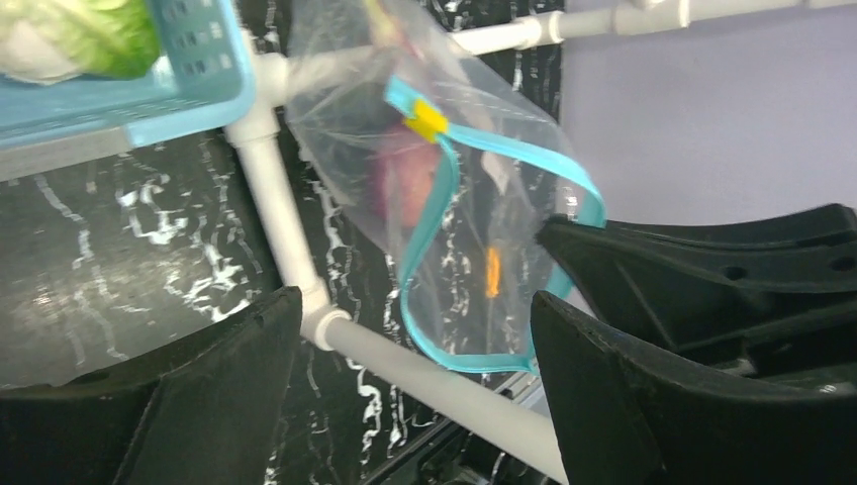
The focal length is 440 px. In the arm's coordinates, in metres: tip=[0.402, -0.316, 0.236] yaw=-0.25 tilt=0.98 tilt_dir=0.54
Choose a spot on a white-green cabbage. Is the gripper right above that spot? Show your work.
White-green cabbage: pixel (67, 37)
Going straight down, the gripper lands at: (186, 218)
Offset right in the image ≈ -0.058 m
Offset up in the image ≈ 0.097 m
Image right, in the arm's axes = (cos(yaw), sin(yaw)) = (cos(-0.25), sin(-0.25)) = (0.969, -0.247)
Image up, in the arm's axes = (-sin(yaw), cos(yaw)) = (0.247, 0.969)
Move = offset right · image right + offset up · image up = -0.058 · (0.969, -0.247) + 0.097 · (0.247, 0.969) = (-0.032, 0.108) m
Goal = tip + move = (0.402, -0.316) + (-0.032, 0.108) = (0.370, -0.208) m
Length of the move = √((-0.032)² + 0.108²) = 0.113 m
Lined up (within 0.02 m)? 0.113 ≥ 0.02, so no
